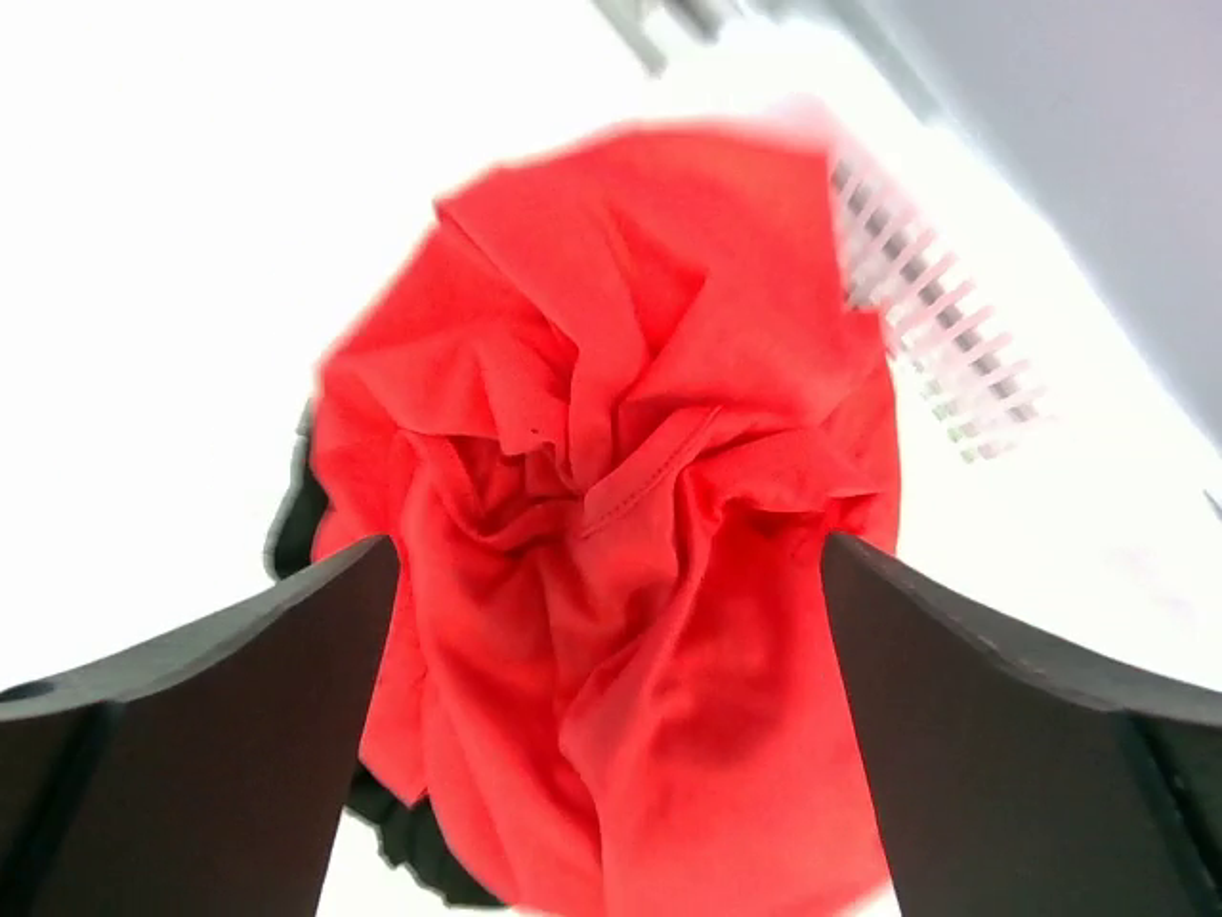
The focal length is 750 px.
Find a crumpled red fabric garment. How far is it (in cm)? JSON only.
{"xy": [631, 574], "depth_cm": 20.8}
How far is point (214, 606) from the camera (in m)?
0.381
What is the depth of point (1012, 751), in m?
0.080
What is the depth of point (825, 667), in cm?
20.3
